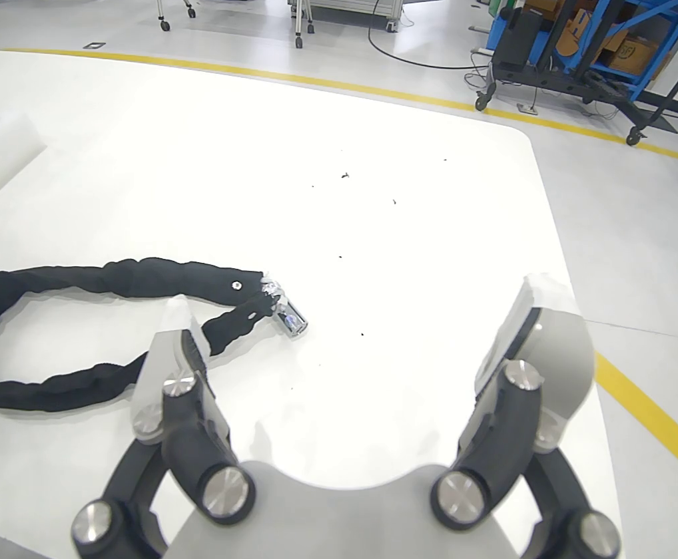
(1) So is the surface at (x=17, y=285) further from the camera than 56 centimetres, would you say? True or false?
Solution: False
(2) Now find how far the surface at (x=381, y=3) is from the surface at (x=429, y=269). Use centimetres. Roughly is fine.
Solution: ~345 centimetres
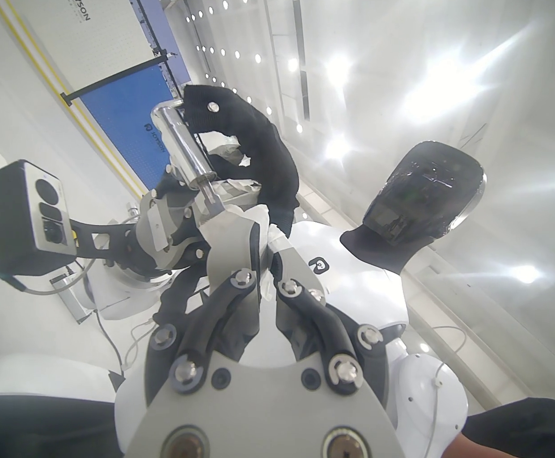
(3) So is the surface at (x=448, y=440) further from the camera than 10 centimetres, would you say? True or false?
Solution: True
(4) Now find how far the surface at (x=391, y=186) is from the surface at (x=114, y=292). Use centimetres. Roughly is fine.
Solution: ~50 centimetres
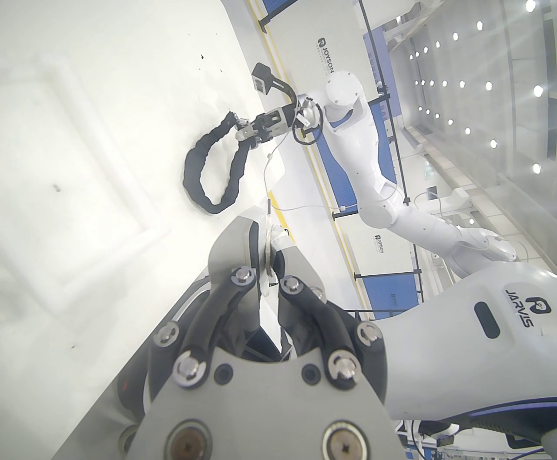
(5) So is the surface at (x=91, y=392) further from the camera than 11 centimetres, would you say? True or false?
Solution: True
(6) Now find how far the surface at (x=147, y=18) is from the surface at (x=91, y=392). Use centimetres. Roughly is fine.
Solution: ~62 centimetres
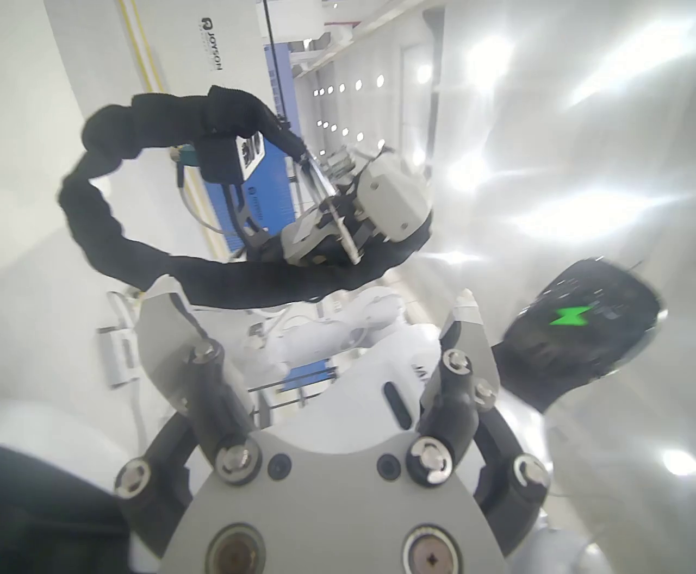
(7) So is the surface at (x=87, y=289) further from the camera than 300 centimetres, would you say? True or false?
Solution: False
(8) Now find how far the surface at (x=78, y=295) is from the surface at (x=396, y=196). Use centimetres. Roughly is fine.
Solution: ~146 centimetres
